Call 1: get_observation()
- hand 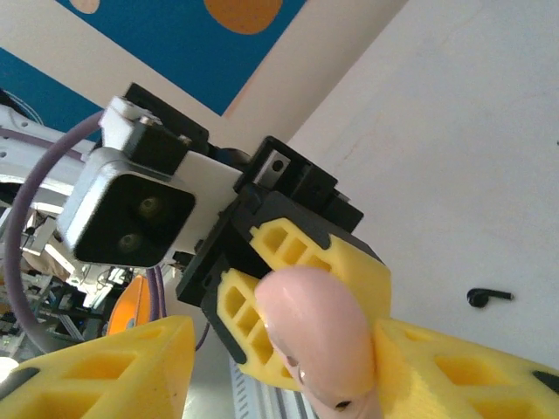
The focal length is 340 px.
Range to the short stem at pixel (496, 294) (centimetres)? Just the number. 27.6
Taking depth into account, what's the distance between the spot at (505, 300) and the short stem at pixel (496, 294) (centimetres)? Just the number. 0.9
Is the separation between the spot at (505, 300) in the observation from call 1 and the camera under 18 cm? no
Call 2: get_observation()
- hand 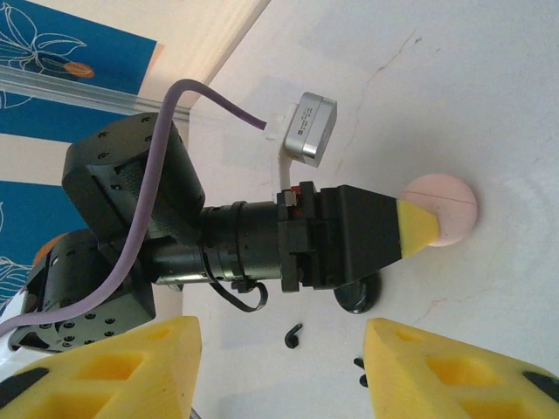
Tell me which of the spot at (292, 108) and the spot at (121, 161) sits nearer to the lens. spot at (121, 161)
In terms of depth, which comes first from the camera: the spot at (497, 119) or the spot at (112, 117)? spot at (497, 119)
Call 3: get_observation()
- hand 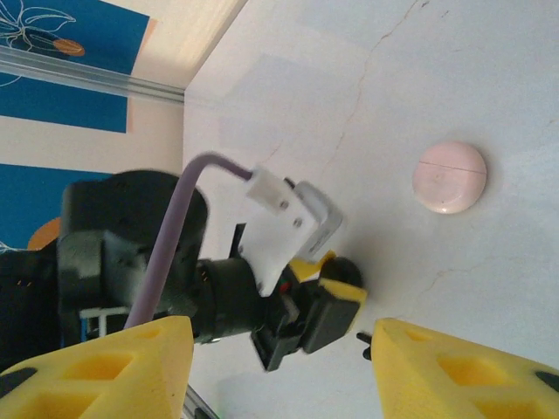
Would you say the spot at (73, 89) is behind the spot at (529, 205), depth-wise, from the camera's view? yes
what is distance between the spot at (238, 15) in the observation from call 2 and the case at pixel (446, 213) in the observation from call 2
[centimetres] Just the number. 53.8
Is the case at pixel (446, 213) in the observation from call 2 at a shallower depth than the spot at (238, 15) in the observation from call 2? yes
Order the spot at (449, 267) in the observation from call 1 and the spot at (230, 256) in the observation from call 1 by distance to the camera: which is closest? spot at (230, 256) in the observation from call 1
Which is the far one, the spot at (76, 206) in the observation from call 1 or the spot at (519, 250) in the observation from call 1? spot at (519, 250) in the observation from call 1
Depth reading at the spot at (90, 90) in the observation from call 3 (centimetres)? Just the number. 84.7
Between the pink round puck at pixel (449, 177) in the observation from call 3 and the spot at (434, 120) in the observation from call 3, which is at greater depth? spot at (434, 120) in the observation from call 3
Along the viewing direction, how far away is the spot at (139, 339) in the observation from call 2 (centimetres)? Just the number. 7.5
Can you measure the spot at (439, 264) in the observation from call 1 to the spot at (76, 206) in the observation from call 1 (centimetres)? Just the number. 31.6
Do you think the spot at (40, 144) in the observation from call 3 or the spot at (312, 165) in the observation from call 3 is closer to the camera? spot at (312, 165) in the observation from call 3
